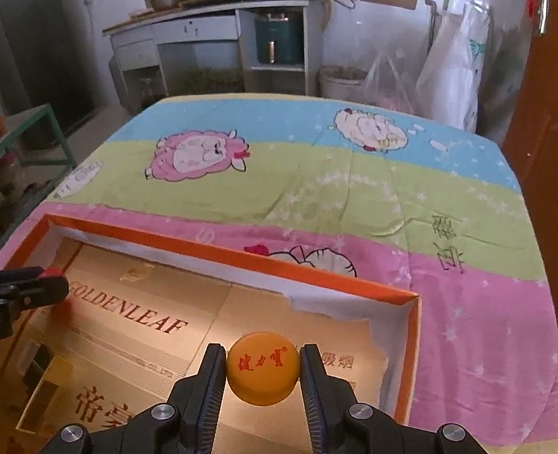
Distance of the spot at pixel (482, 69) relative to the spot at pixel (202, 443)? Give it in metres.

1.415 metres

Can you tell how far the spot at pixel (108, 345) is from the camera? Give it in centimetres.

16.2 centimetres

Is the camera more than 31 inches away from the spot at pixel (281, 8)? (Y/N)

Y

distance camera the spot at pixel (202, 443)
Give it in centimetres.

6.3 centimetres

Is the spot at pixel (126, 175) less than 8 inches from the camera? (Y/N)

N

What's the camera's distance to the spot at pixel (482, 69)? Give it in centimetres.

93.5 centimetres

